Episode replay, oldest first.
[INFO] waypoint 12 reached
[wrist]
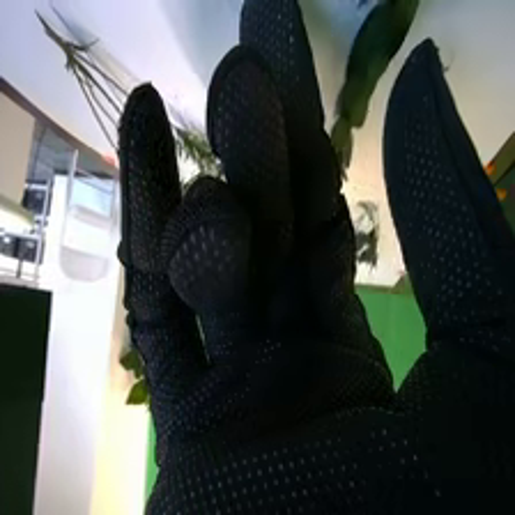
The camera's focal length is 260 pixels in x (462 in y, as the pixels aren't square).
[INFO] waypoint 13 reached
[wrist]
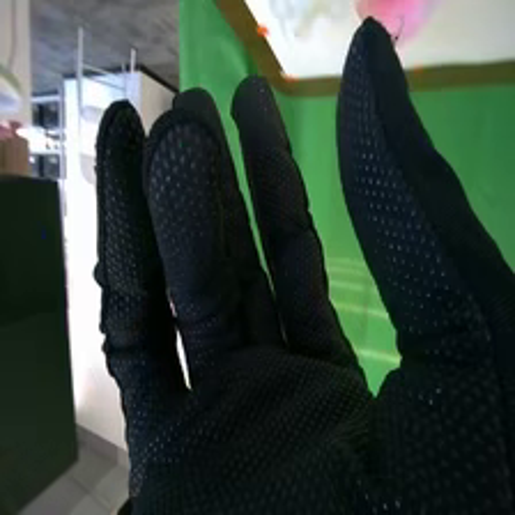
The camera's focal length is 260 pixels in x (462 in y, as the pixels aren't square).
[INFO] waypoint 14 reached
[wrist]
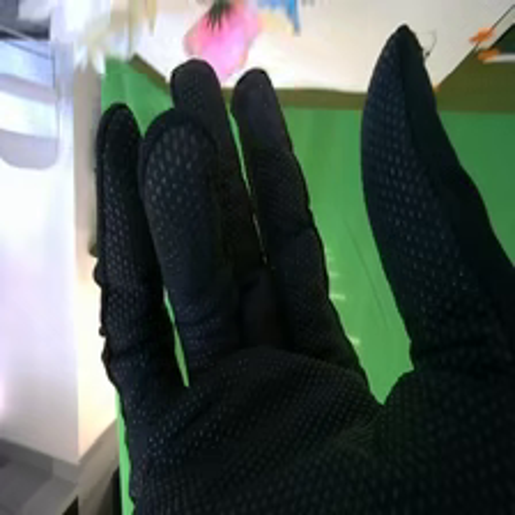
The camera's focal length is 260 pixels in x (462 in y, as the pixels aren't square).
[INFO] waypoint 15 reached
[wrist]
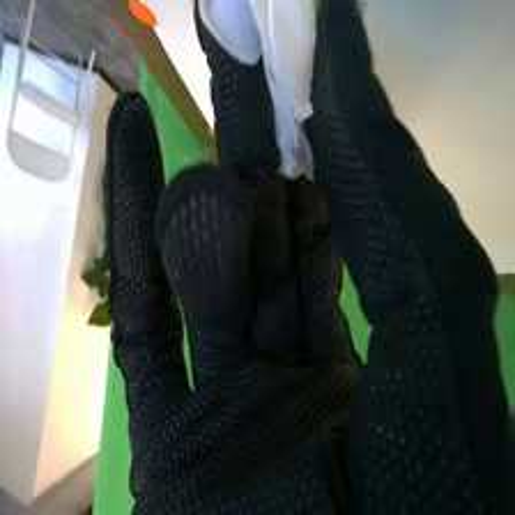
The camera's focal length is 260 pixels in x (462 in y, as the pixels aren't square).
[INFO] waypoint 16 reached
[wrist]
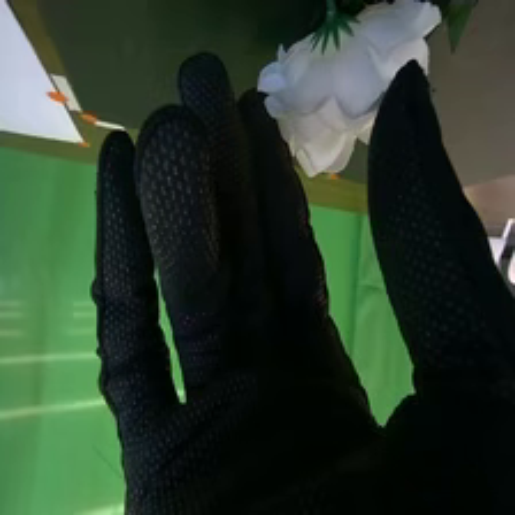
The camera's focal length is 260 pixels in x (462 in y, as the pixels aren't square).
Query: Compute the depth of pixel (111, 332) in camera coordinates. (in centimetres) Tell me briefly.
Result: 9.4cm.
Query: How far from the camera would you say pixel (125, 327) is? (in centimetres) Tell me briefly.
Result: About 9.4cm.
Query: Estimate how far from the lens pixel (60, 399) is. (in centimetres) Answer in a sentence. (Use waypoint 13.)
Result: It's roughly 52.9cm from the lens.
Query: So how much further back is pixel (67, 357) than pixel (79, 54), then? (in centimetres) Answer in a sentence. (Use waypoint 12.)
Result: I'd say 242.0cm.
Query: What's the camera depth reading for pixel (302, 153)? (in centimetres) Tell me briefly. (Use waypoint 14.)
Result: Close to 66.5cm.
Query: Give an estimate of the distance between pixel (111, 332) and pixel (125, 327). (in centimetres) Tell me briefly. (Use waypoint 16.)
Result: 0.5cm or so.
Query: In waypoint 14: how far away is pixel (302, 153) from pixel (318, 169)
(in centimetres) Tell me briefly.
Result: 4.9cm
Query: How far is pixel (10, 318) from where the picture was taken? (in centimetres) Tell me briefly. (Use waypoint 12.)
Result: About 57.2cm.
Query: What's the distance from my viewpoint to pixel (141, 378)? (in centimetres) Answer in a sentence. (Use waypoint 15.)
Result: I'd estimate 10.2cm.
